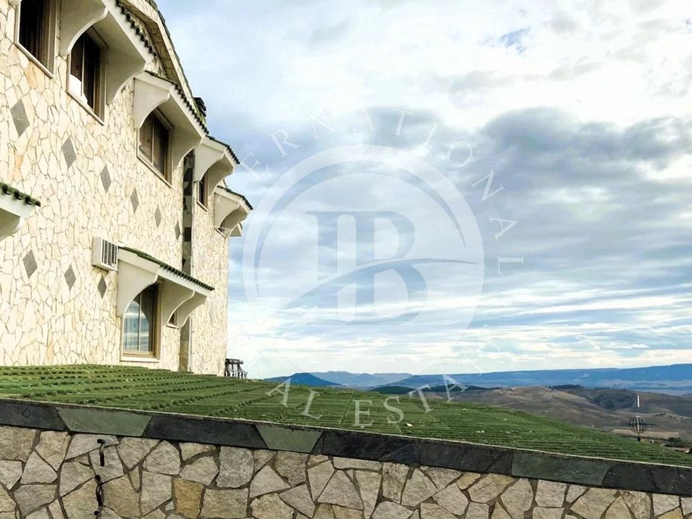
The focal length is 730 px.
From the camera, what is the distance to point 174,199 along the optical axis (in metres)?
18.4

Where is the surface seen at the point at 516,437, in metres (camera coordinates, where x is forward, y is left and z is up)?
(7.65, -1.81, -1.88)

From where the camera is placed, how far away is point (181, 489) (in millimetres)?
5919

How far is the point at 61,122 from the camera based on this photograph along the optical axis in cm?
1120

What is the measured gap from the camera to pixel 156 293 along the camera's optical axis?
54.9 feet

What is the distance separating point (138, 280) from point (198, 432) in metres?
8.45

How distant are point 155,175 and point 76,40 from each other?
5006 mm

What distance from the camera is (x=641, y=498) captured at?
5.90 metres

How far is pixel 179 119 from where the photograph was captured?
16.9m

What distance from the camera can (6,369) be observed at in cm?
857

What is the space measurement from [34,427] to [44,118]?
19.8 feet

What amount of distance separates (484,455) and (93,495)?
317 cm

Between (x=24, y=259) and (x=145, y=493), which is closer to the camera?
(x=145, y=493)

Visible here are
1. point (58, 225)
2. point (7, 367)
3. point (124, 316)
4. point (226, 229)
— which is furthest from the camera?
point (226, 229)

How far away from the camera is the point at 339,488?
19.4ft

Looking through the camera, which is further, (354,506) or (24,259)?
(24,259)

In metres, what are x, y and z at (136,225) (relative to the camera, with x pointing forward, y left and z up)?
(15.09, 4.29, 0.70)

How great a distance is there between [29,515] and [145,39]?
969 centimetres

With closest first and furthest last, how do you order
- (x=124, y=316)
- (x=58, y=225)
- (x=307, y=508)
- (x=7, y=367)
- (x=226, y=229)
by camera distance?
(x=307, y=508)
(x=7, y=367)
(x=58, y=225)
(x=124, y=316)
(x=226, y=229)

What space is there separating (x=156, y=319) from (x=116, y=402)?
34.2 ft

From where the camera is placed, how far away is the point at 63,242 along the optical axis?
1133cm

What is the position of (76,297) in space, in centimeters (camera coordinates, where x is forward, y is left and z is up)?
(1175, 430, -61)

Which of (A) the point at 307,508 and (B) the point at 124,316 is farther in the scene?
(B) the point at 124,316
